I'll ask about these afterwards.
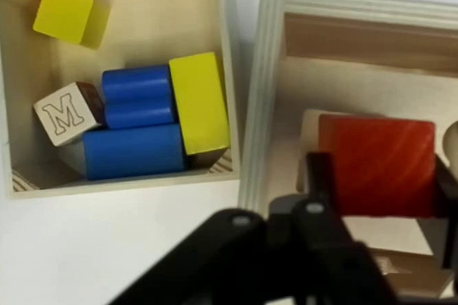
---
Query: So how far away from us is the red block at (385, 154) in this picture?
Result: 15.0 centimeters.
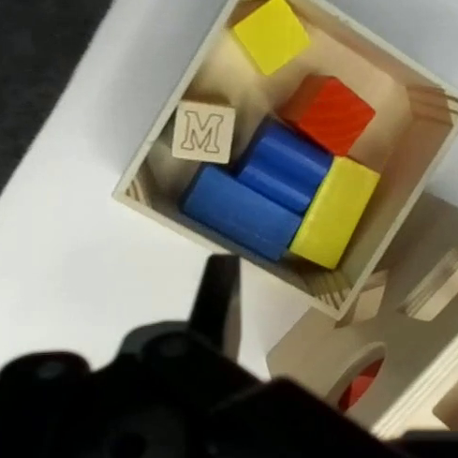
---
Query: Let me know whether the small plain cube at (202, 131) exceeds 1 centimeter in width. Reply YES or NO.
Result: YES.
